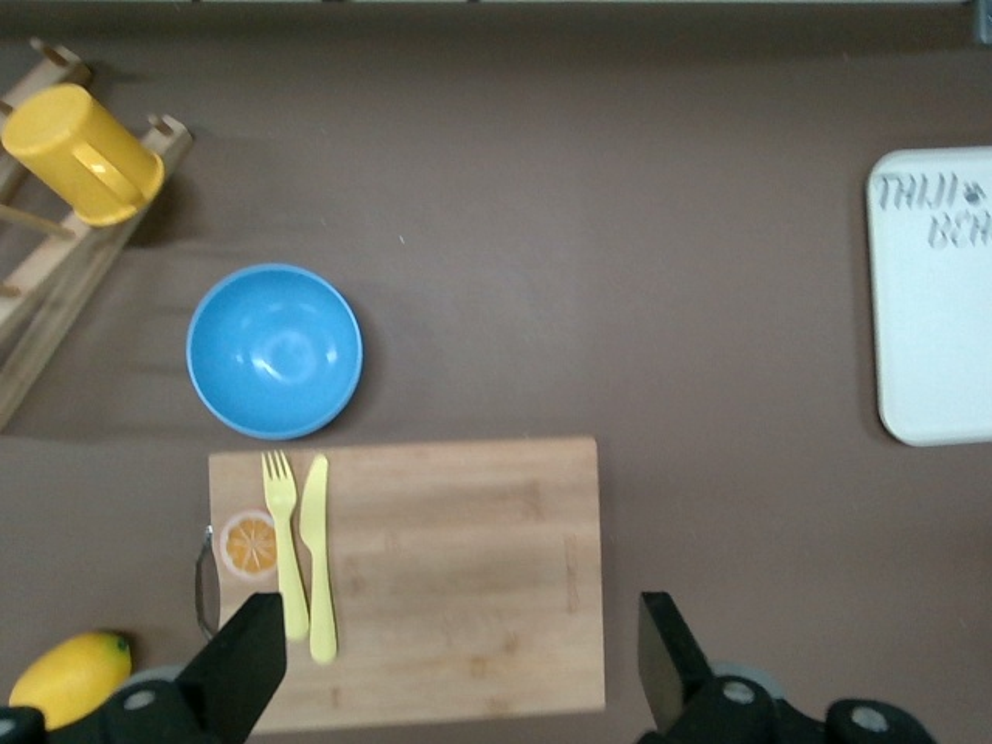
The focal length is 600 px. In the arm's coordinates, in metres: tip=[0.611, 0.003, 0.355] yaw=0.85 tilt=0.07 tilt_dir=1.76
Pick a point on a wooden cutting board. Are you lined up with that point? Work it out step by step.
Wooden cutting board: pixel (467, 577)
Going straight down, the gripper lands at: (471, 438)
Error right in the image ≈ -0.005 m
Error up in the image ≈ -0.117 m
Image right, in the arm's axes = (cos(yaw), sin(yaw)) = (cos(0.85), sin(0.85)) = (0.660, 0.751)
Image up, in the arm's axes = (-sin(yaw), cos(yaw)) = (-0.751, 0.660)
Move = error right × image right + error up × image up = -0.005 × (0.660, 0.751) + (-0.117) × (-0.751, 0.660) = (0.085, -0.081) m
Goal = tip + move = (0.611, 0.003) + (0.085, -0.081) = (0.696, -0.078) m
Length of the move = √(0.085² + (-0.081)²) = 0.117 m
Lined up (within 0.02 m)? 0.117 ≥ 0.02, so no
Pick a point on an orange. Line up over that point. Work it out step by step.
Orange: pixel (250, 533)
Going straight down, the gripper lands at: (471, 438)
Error right in the image ≈ -0.186 m
Error up in the image ≈ -0.074 m
Image right, in the arm's axes = (cos(yaw), sin(yaw)) = (cos(0.85), sin(0.85)) = (0.660, 0.751)
Image up, in the arm's axes = (-sin(yaw), cos(yaw)) = (-0.751, 0.660)
Move = error right × image right + error up × image up = -0.186 × (0.660, 0.751) + (-0.074) × (-0.751, 0.660) = (-0.067, -0.189) m
Goal = tip + move = (0.611, 0.003) + (-0.067, -0.189) = (0.544, -0.186) m
Length of the move = √((-0.067)² + (-0.189)²) = 0.201 m
Lined up before moving (within 0.02 m)? 0.201 ≥ 0.02, so no
